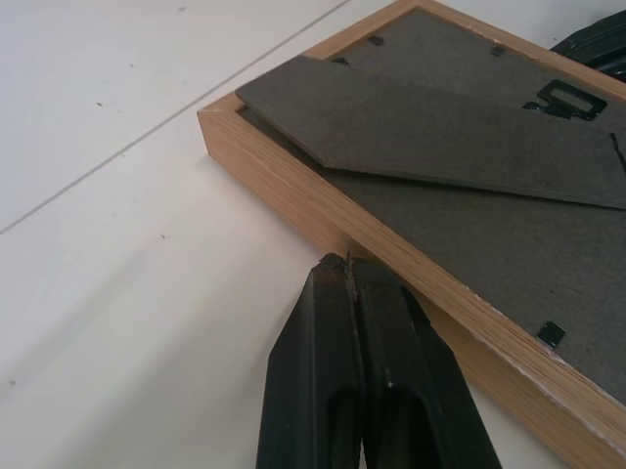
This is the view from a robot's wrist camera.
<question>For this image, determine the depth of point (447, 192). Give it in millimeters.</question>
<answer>104 millimeters</answer>
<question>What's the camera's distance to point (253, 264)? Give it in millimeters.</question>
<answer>117 millimeters</answer>
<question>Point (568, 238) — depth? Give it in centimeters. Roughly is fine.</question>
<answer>10 centimeters</answer>
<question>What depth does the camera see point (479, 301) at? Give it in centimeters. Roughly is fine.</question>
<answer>9 centimeters</answer>
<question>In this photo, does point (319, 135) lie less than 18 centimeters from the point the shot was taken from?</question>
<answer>Yes</answer>
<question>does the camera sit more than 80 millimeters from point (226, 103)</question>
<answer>Yes</answer>
